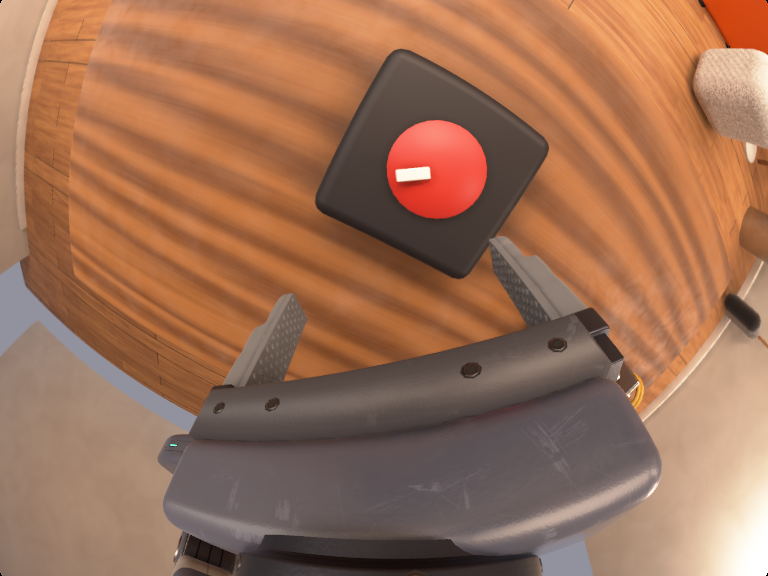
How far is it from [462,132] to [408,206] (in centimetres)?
6.4

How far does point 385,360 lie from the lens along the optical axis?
339 millimetres

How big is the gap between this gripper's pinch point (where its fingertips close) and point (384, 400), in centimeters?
10.1

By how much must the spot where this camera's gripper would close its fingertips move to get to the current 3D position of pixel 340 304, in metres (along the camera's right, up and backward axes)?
(-0.050, -0.021, -0.145)

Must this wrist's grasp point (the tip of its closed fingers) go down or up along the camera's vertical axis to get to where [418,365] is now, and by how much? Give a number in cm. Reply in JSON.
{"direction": "down", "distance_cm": 2.1}

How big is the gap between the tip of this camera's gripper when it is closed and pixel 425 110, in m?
0.12

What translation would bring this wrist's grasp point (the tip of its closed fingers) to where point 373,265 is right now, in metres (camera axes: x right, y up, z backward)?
(-0.014, 0.018, -0.122)

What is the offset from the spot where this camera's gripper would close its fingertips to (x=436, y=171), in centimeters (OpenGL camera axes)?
(3.0, 7.3, -2.0)

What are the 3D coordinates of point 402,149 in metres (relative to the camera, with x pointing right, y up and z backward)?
(0.012, 0.090, -0.173)

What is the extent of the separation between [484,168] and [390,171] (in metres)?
0.07

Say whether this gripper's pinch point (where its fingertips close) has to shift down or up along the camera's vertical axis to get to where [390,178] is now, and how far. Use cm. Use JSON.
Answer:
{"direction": "up", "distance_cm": 7.1}

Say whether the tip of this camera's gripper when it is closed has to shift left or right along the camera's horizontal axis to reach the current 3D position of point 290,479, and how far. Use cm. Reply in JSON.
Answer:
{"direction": "left", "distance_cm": 2.2}

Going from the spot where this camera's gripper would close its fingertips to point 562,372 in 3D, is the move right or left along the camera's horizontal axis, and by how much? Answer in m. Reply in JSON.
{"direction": "right", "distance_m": 0.032}

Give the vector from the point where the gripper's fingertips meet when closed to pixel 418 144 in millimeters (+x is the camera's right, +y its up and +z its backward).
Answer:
(18, 89, -14)

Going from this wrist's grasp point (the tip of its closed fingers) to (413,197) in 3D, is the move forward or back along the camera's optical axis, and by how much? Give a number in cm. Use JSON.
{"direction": "forward", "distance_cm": 3.2}

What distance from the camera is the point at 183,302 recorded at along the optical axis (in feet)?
1.01

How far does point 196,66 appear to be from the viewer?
175 mm

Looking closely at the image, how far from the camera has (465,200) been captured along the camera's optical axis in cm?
18.9

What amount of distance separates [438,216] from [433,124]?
0.07 meters

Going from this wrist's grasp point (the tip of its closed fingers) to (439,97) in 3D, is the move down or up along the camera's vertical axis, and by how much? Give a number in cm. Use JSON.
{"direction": "up", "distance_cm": 12.3}
